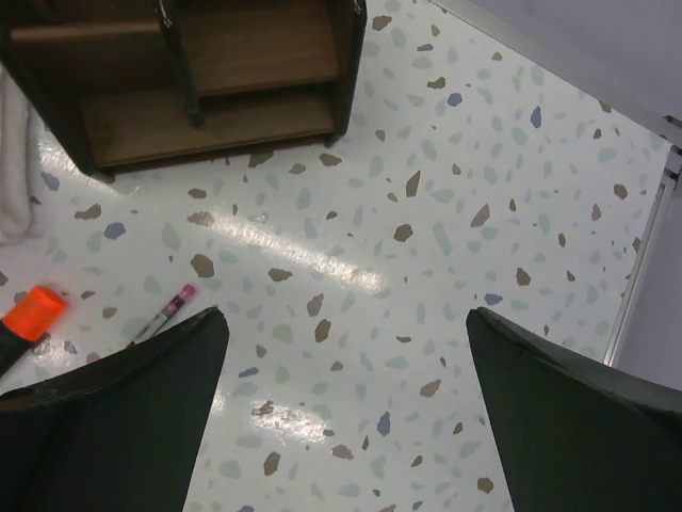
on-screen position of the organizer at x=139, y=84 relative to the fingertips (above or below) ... Above.
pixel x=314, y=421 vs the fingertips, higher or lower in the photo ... Lower.
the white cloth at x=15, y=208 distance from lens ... 290 millimeters.
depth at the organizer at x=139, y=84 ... 270 millimeters.
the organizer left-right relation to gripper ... Left.
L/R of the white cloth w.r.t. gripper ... Left.
